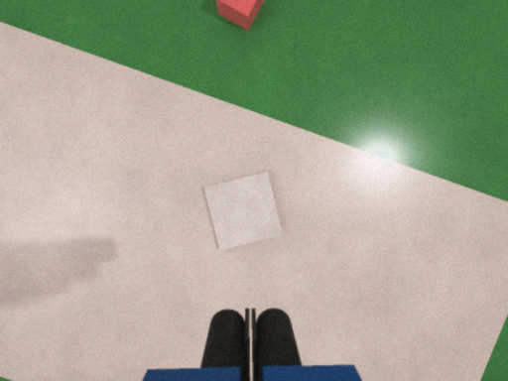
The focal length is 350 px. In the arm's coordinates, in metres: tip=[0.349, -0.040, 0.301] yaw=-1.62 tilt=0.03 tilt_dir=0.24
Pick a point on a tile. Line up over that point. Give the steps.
Tile: at (243, 210)
Going straight down, the gripper lands at: (251, 224)
Offset right in the picture: about -0.008 m
Offset up in the picture: about 0.015 m
Picture right, in the arm's axes = (cos(yaw), sin(yaw)) = (cos(-1.62), sin(-1.62)) = (-0.049, -0.999)
Picture up, in the arm's axes = (-sin(yaw), cos(yaw)) = (0.999, -0.049)
Move = offset right * picture right + offset up * picture up = -0.008 * (-0.049, -0.999) + 0.015 * (0.999, -0.049) = (0.015, 0.007) m
New position = tip + move = (0.349, -0.040) + (0.015, 0.007) = (0.364, -0.033) m
Length of the move = sqrt(0.015^2 + 0.007^2) = 0.017 m
Already lined up (within 0.02 m)? 0.017 < 0.02, so yes
